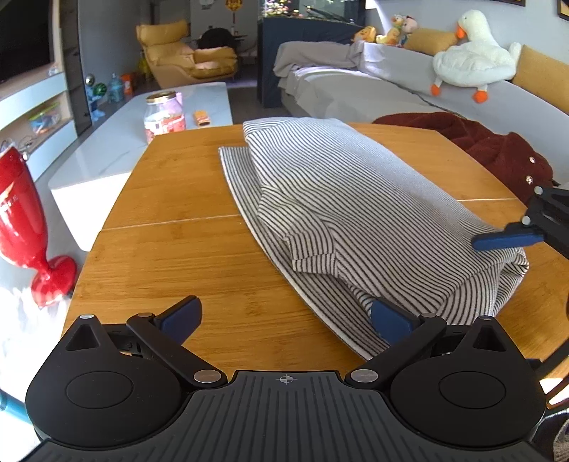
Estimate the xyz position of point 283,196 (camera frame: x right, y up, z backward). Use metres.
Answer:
(-0.002, 0.033, -0.227)

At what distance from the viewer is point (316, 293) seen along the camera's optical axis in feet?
0.564

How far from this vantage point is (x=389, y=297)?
0.152 m

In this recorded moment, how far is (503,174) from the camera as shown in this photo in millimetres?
370

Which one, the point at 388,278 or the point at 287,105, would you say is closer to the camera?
the point at 388,278

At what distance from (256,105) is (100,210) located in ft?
6.850

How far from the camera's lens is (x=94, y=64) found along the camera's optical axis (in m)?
2.087

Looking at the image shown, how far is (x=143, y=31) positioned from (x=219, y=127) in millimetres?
2359

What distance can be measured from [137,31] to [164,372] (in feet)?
9.197

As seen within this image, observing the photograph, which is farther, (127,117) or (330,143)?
(127,117)

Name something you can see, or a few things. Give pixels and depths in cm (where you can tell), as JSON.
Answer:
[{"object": "dark red garment", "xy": [498, 149], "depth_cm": 41.9}, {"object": "black-and-white striped garment", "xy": [341, 199], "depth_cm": 21.5}, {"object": "round wooden table", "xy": [171, 249], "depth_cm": 21.1}, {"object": "grey sofa", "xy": [391, 92], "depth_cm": 115.6}, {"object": "glass jar", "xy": [164, 112]}, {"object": "white plush goose", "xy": [473, 60], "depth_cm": 78.1}]

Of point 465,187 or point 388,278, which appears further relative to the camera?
point 465,187

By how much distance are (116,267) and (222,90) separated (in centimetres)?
126.4

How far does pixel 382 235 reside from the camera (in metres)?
0.186

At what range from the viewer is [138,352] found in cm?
8.4

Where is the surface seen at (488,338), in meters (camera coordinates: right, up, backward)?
(0.076, -0.039, -0.073)

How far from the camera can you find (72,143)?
182.8cm

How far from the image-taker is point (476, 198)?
0.298m
